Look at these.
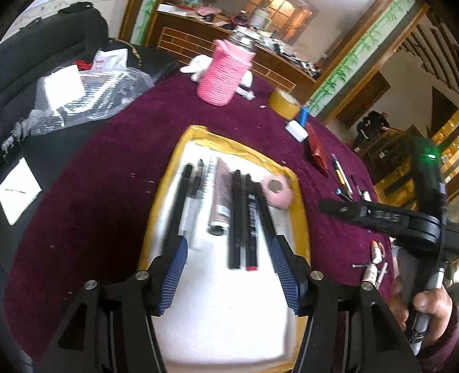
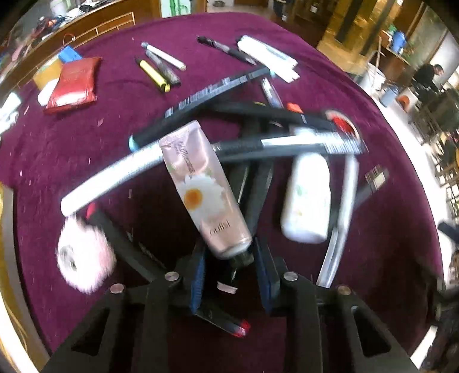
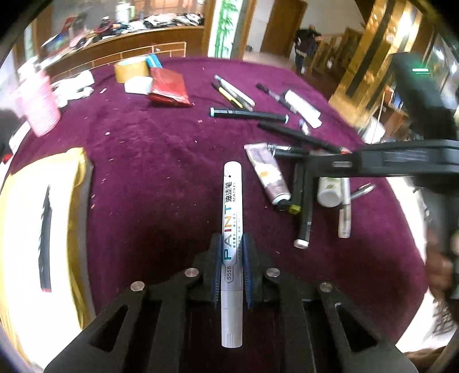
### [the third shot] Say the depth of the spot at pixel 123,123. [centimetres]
about 24.0 cm

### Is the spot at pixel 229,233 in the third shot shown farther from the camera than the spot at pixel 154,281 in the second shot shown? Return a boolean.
true

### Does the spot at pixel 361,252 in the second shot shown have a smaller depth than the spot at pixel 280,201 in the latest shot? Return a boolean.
true

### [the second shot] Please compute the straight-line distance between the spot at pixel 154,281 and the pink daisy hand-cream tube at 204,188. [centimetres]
about 5.7 cm

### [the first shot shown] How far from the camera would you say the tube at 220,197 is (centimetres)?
about 22.0 cm

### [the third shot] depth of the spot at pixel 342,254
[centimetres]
about 18.3 cm

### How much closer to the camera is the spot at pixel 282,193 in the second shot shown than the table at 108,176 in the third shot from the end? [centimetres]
4.2 cm

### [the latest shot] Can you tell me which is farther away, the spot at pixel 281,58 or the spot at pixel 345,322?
the spot at pixel 281,58

